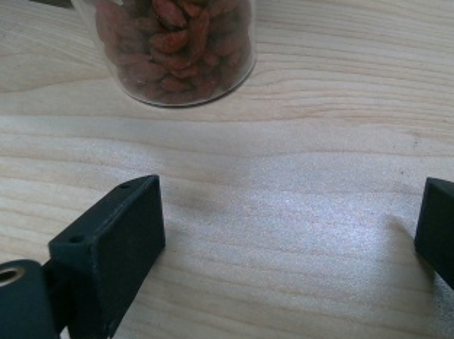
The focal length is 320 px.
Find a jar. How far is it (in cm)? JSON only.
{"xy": [173, 41], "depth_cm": 10.2}
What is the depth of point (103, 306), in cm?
6.1
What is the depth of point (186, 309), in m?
0.092
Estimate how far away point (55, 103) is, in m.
0.128
